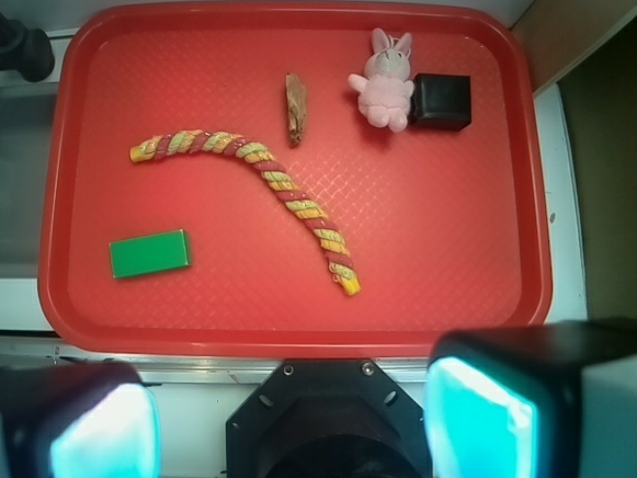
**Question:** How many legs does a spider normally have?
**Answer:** A spider normally has eight legs.

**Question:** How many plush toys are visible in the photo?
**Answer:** There is one plush toy.

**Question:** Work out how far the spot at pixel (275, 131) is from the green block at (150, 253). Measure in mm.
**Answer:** 139 millimetres

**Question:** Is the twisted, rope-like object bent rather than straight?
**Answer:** Yes, the twisted object is bent.

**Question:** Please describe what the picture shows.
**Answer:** The picture shows a red tray, seen from above, holding a pink toy rabbit, a black block, a green block, a small brown piece that resembles wood or bark, and a twisted red and yellow rope-like object, with parts of a gripper at the bottom edge.

